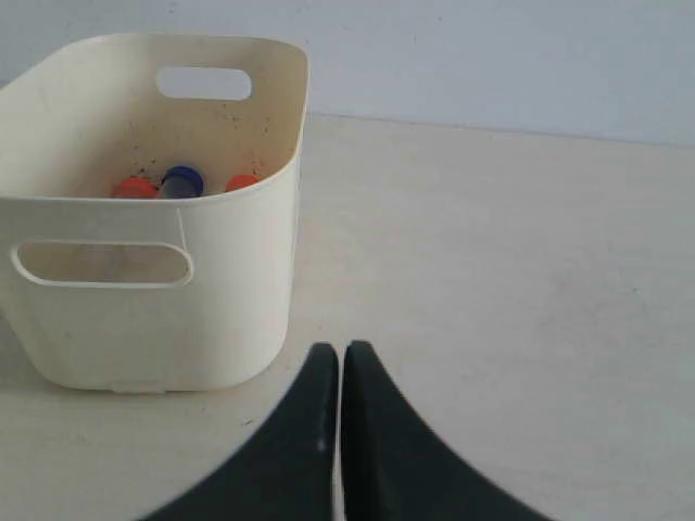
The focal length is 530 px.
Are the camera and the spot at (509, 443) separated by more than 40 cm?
No
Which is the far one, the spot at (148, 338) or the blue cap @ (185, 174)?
The blue cap @ (185, 174)
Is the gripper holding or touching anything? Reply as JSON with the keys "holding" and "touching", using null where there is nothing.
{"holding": null, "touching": null}
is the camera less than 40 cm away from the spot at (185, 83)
No
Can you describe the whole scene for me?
A cream-coloured plastic bin with oval handle cutouts stands on the left of a pale, mostly bare surface, with a light wall behind. Inside the bin are a few small items with red-orange and blue tops. Two dark gripper fingers reach in from the bottom of the view.
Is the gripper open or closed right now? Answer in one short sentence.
The gripper looks closed, with its two fingertips almost together.
